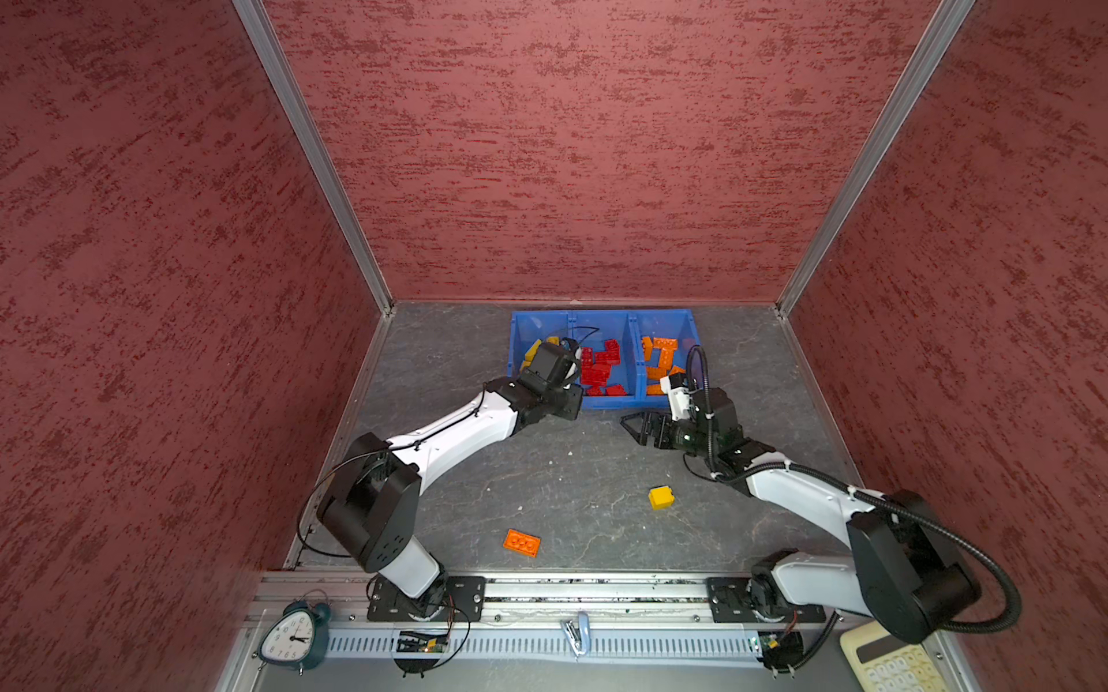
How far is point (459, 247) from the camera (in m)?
1.120
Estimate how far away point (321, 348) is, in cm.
98.6
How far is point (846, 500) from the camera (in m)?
0.491
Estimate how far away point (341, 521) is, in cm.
46.0
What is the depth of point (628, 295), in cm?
125.8
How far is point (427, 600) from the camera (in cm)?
65.9
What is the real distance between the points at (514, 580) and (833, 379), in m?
0.895
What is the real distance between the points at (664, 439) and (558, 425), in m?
0.293
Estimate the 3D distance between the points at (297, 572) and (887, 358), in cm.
127.3
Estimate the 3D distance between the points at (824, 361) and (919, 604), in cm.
78.2
